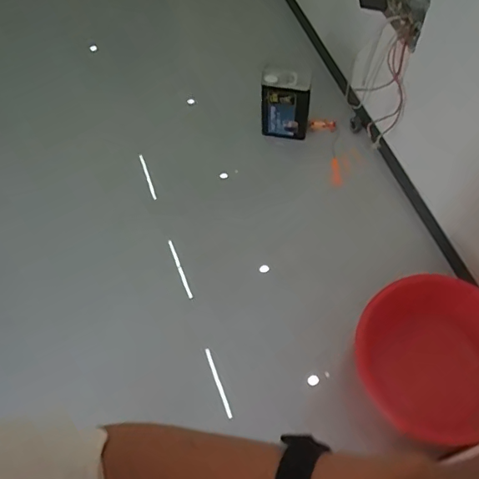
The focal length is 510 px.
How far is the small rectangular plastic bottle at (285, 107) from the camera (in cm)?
191.8
